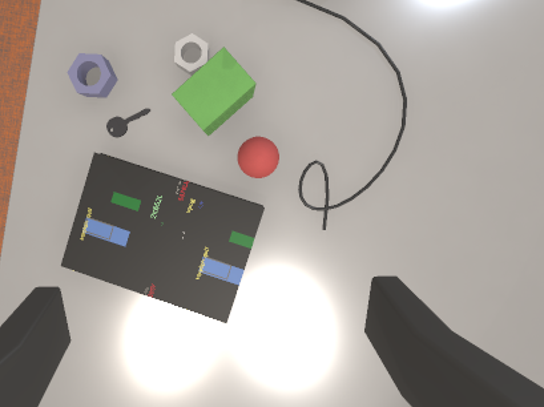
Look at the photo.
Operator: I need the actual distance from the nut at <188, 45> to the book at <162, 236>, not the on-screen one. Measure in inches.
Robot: ~7.5 inches
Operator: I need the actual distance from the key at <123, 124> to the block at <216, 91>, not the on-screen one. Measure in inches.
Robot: ~4.6 inches
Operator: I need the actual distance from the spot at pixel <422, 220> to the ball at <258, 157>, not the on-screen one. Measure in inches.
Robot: ~7.0 inches
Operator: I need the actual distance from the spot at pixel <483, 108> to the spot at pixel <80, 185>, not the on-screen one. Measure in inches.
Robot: ~16.1 inches
